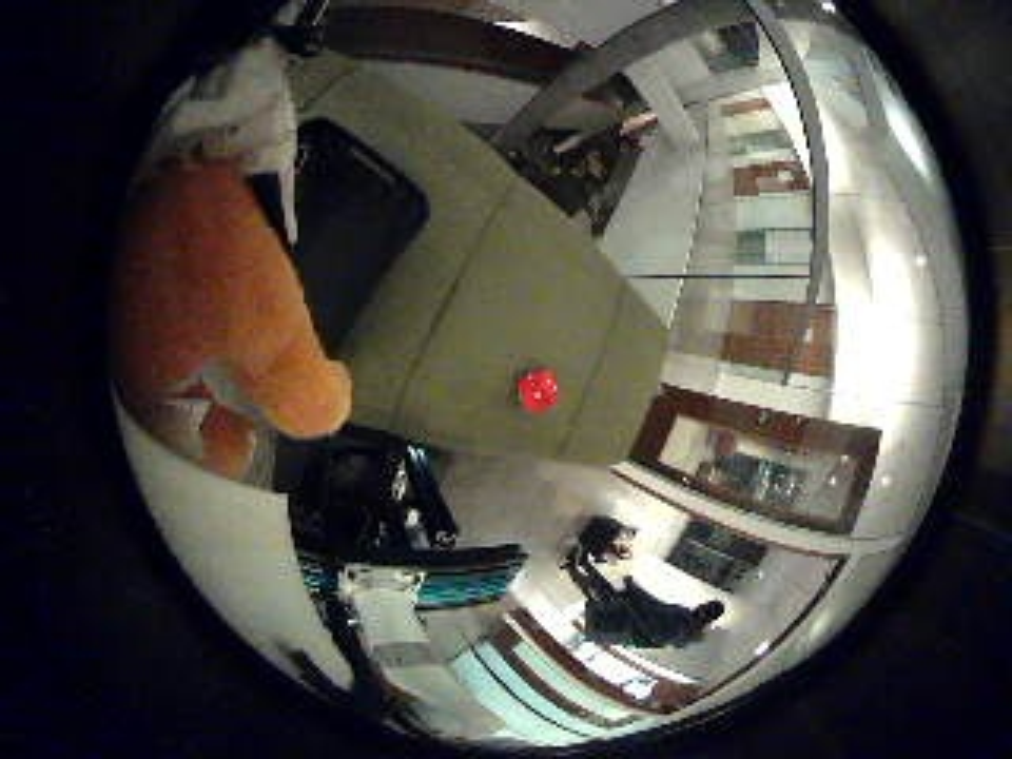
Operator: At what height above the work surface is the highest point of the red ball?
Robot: 7.4 cm
